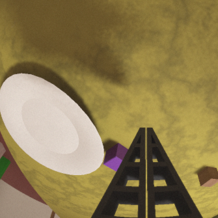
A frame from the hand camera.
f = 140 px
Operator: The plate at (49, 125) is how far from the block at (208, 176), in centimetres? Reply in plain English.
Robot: The block at (208, 176) and the plate at (49, 125) sit about 25.7 centimeters from each other.
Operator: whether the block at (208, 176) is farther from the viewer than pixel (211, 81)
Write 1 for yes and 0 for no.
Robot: 1
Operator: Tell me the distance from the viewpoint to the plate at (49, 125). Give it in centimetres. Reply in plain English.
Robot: The plate at (49, 125) sits 19.7 centimeters from the camera.
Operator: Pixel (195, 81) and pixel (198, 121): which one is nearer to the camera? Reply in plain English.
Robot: Of pixel (195, 81) and pixel (198, 121), the camera is closer to pixel (195, 81).
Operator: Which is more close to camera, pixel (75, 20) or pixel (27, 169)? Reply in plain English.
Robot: In this photo, of pixel (75, 20) and pixel (27, 169), the one closer to the camera is pixel (75, 20).
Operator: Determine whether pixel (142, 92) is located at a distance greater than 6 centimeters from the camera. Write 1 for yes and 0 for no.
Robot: 1
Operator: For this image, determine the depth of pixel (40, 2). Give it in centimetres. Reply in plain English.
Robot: The z-distance from the camera to pixel (40, 2) is 11.3 centimeters.
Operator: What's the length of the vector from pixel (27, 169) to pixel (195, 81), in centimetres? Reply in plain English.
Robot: The straight-line distance between pixel (27, 169) and pixel (195, 81) is 42.7 centimeters.
